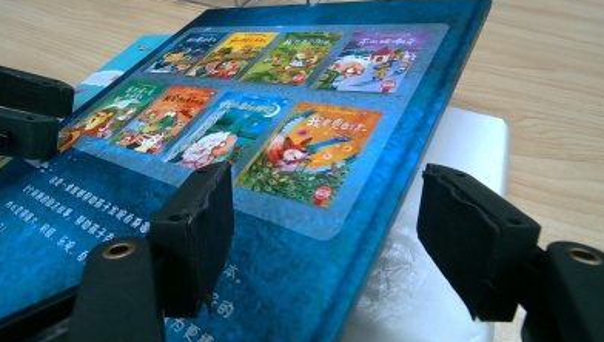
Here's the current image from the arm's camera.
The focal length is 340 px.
Looking through the camera, pixel (191,130) is about 18.0cm away.
Along the camera's viewing axis, pixel (190,148) is 16.9cm out.
For pixel (335,196) versus pixel (293,90), the deeper object is pixel (293,90).
Between pixel (271,305) and pixel (589,148), the one closer to the camera is pixel (271,305).
The estimated depth of pixel (77,119) from the camera is 21.9cm.
